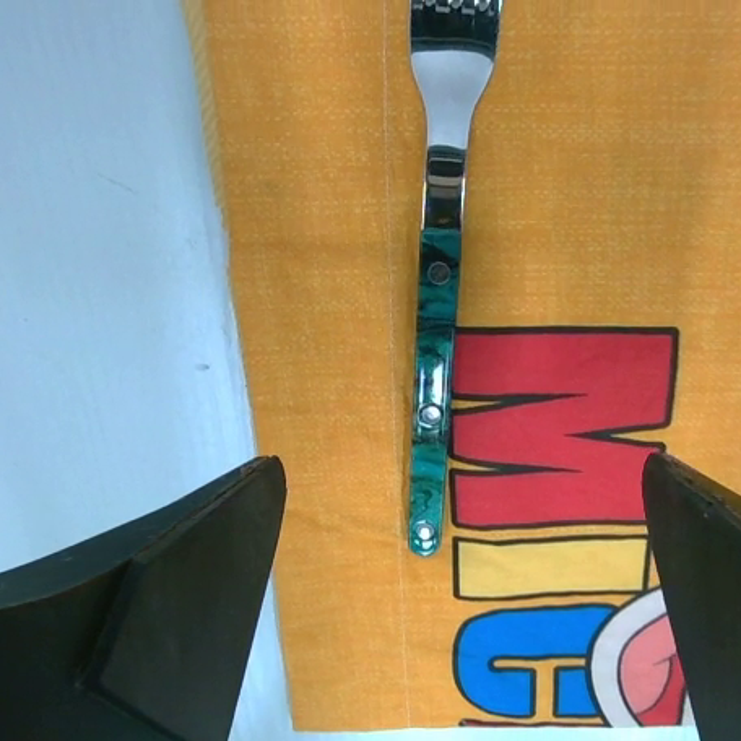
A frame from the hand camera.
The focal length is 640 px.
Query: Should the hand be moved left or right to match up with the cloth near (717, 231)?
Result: Right.
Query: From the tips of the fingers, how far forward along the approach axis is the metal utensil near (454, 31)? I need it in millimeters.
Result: 98mm.
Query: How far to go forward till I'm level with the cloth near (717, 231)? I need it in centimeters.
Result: 7.7cm.
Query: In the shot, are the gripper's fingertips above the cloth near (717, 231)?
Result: No.
